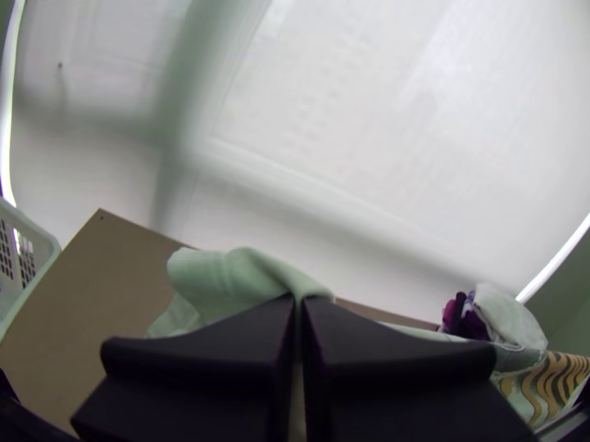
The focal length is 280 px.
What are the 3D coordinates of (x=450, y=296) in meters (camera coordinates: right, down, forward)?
(0.512, 0.248, 0.808)

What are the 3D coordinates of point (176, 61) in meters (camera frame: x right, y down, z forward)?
(-0.215, -0.290, 0.422)

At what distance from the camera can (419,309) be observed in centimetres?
81.7

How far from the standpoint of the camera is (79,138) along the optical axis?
47.8 cm

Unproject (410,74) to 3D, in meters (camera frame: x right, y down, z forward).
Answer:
(0.216, -0.277, 0.451)

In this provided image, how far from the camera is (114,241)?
47.8cm

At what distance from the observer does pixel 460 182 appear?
0.585 m

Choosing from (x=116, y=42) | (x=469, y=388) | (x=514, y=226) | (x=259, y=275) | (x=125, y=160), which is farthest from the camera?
(x=514, y=226)

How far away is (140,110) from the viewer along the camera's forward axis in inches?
18.34

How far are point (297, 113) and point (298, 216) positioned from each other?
0.227 meters

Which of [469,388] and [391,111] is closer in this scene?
[469,388]

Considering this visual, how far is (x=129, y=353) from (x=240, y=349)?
0.021 meters

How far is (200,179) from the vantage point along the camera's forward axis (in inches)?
22.20

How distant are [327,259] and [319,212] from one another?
13.6cm

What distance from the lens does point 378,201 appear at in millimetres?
609

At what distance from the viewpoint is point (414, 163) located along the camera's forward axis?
0.559 meters

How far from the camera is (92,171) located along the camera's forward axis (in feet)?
1.723

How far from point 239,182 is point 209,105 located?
173 millimetres

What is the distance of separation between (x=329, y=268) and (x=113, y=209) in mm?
561

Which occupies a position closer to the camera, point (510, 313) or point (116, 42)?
point (116, 42)

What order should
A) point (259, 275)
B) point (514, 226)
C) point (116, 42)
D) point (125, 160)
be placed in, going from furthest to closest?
point (514, 226), point (125, 160), point (116, 42), point (259, 275)

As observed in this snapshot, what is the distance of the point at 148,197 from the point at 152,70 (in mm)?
282
